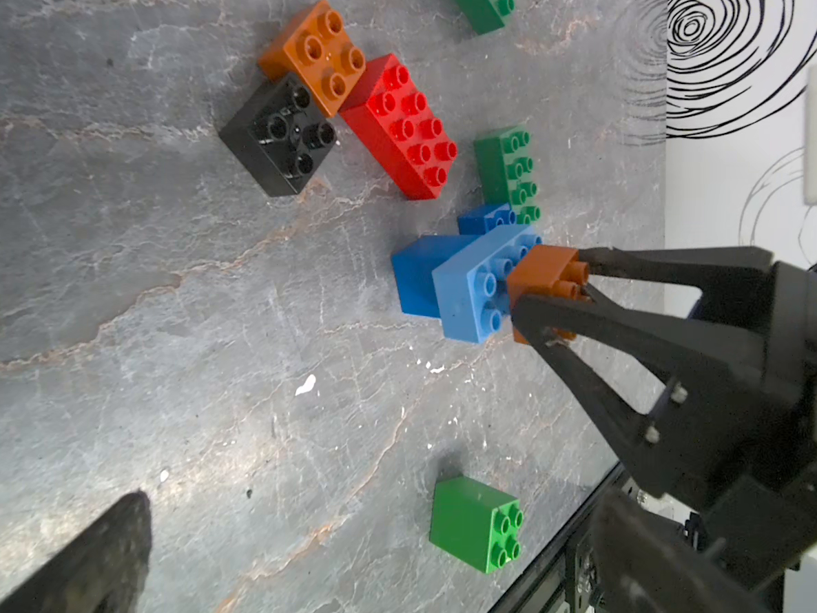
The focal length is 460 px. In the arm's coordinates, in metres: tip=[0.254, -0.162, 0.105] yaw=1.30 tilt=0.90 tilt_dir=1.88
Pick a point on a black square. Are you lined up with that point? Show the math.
Black square: at (279, 133)
Going straight down, the gripper lands at: (168, 400)
Error right in the picture: about 0.032 m
Error up in the picture: about 0.088 m
Picture right, in the arm's axes = (cos(yaw), sin(yaw)) = (cos(1.30), sin(1.30)) = (0.267, 0.964)
Picture up, in the arm's axes = (-sin(yaw), cos(yaw)) = (-0.964, 0.267)
Move = error right * picture right + error up * picture up = 0.032 * (0.267, 0.964) + 0.088 * (-0.964, 0.267) = (-0.076, 0.054) m
Goal = tip + move = (0.254, -0.162) + (-0.076, 0.054) = (0.178, -0.108) m
Length of the move = sqrt((-0.076)^2 + 0.054^2) = 0.093 m
Lined up (within 0.02 m)? 0.093 >= 0.02, so no
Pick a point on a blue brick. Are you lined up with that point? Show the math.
Blue brick: at (417, 286)
Going straight down, the gripper lands at: (168, 400)
Error right in the picture: about 0.120 m
Error up in the picture: about 0.029 m
Picture right, in the arm's axes = (cos(yaw), sin(yaw)) = (cos(1.30), sin(1.30)) = (0.267, 0.964)
Picture up, in the arm's axes = (-sin(yaw), cos(yaw)) = (-0.964, 0.267)
Move = error right * picture right + error up * picture up = 0.120 * (0.267, 0.964) + 0.029 * (-0.964, 0.267) = (0.004, 0.123) m
Goal = tip + move = (0.254, -0.162) + (0.004, 0.123) = (0.258, -0.039) m
Length of the move = sqrt(0.004^2 + 0.123^2) = 0.123 m
Lined up (within 0.02 m)? 0.123 >= 0.02, so no
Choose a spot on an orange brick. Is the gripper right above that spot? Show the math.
Orange brick: at (311, 50)
Going straight down, the gripper lands at: (168, 400)
Error right in the picture: about 0.048 m
Error up in the picture: about 0.121 m
Picture right, in the arm's axes = (cos(yaw), sin(yaw)) = (cos(1.30), sin(1.30)) = (0.267, 0.964)
Picture up, in the arm's axes = (-sin(yaw), cos(yaw)) = (-0.964, 0.267)
Move = error right * picture right + error up * picture up = 0.048 * (0.267, 0.964) + 0.121 * (-0.964, 0.267) = (-0.104, 0.079) m
Goal = tip + move = (0.254, -0.162) + (-0.104, 0.079) = (0.150, -0.083) m
Length of the move = sqrt((-0.104)^2 + 0.079^2) = 0.131 m
Lined up (within 0.02 m)? 0.131 >= 0.02, so no
